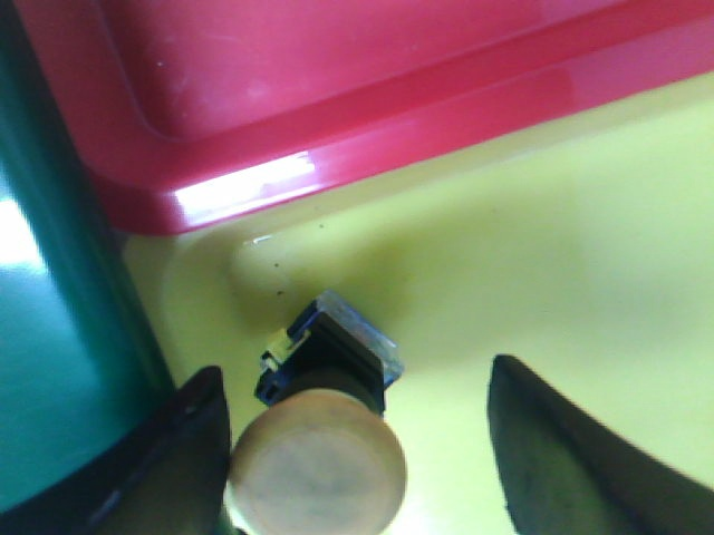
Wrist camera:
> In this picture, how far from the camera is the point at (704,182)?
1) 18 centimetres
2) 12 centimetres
1
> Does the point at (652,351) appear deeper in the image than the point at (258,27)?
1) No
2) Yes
2
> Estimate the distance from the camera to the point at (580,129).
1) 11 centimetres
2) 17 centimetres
2
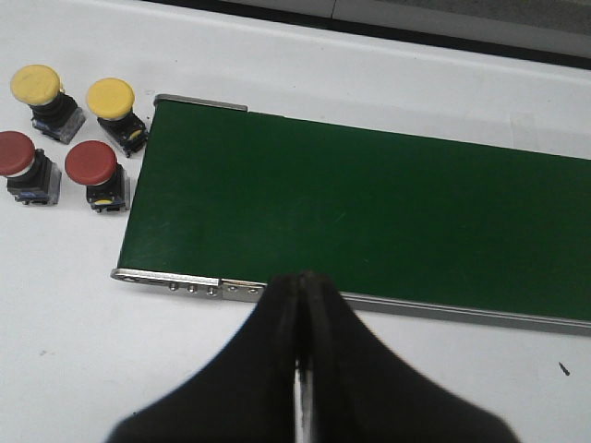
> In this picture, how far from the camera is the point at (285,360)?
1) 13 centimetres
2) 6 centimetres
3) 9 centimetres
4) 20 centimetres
3
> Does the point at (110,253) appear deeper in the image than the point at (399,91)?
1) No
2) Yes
1
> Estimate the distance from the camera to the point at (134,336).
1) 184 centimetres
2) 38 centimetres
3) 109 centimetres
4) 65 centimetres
2
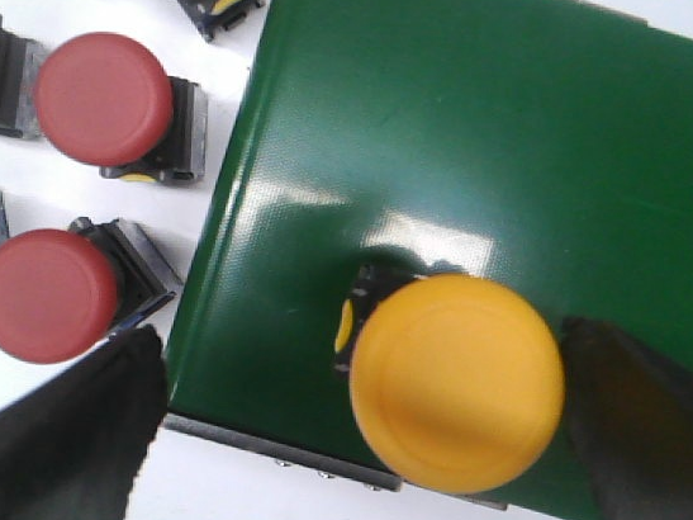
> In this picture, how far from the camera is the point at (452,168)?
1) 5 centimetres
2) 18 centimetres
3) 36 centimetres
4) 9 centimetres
2
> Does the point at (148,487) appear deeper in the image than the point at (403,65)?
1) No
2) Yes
2
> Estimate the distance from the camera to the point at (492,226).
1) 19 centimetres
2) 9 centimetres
1
